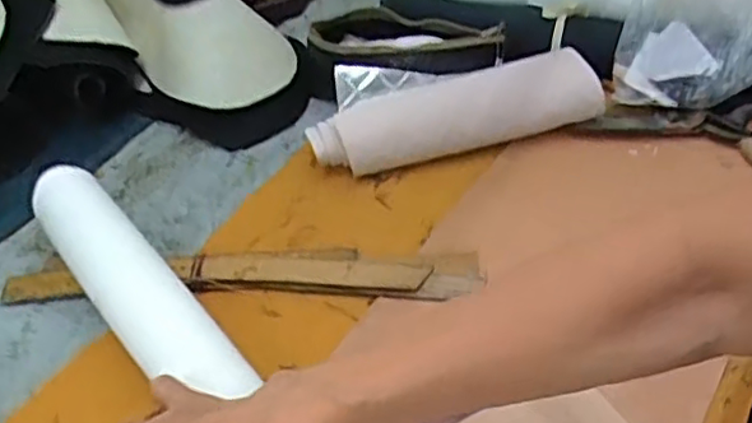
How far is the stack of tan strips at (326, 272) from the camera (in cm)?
53.2
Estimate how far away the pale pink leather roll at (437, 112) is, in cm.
60.7
